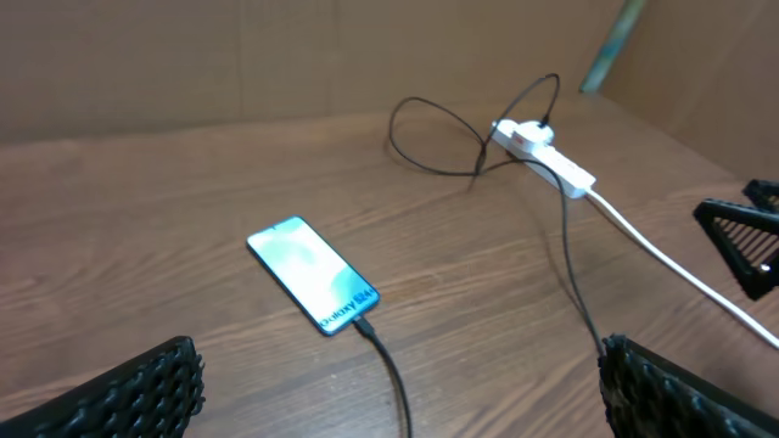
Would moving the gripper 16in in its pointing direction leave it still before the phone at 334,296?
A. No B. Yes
A
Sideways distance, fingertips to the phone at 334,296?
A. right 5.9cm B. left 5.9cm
B
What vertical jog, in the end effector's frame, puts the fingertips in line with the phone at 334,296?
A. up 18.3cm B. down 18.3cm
B
